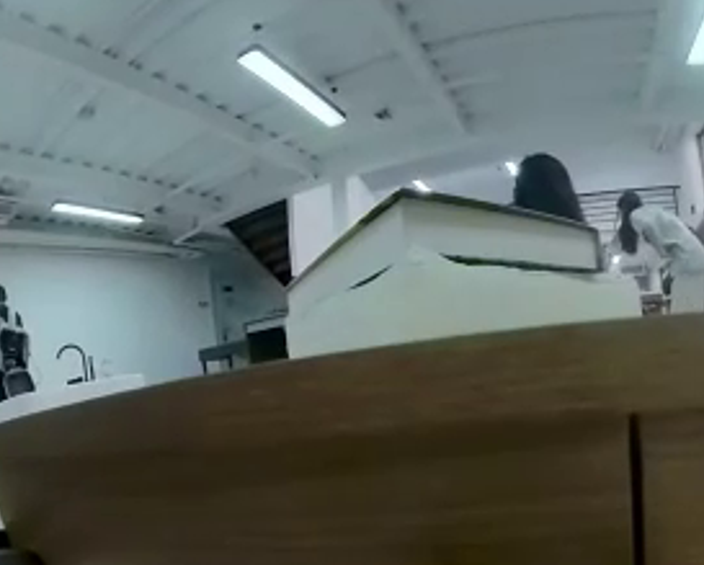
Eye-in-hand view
1. distance camera the spot at (390, 282)
Give it in cm. Number only.
20.1
2. Find the box. Give the pixel, then the depth in cm. If it isn't there, say 'can't see it'.
(447, 269), 19.2cm
3. How far does the camera sit from the spot at (393, 153) (cm)? Number only.
464.4
